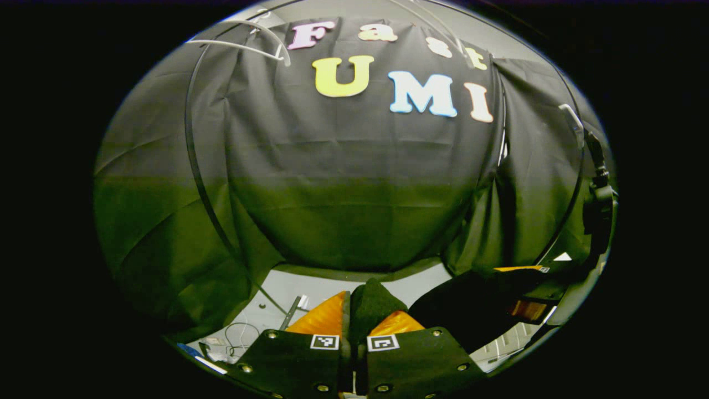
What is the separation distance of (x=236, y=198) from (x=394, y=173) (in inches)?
32.42

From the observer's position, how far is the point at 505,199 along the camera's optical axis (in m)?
0.652

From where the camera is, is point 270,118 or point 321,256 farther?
point 321,256

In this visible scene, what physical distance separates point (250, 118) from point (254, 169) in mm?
311

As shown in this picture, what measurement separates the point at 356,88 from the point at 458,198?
2.544 ft

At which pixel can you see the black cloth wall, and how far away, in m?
[354, 183], 0.809 m

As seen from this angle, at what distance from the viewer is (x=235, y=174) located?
785 mm

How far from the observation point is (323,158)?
77.2cm

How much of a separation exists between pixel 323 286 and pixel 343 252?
24.8cm

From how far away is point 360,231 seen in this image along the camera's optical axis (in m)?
0.899

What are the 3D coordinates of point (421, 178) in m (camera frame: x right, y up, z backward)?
(0.317, 0.127, -0.778)

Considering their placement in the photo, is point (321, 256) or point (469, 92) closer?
point (469, 92)

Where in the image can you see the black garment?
(372, 303)

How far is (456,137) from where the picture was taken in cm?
68.9

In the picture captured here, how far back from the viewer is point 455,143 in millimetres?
702

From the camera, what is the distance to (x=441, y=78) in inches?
23.26

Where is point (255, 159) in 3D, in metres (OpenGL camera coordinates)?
(-0.491, 0.243, -0.765)

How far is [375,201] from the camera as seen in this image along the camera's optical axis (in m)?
0.836
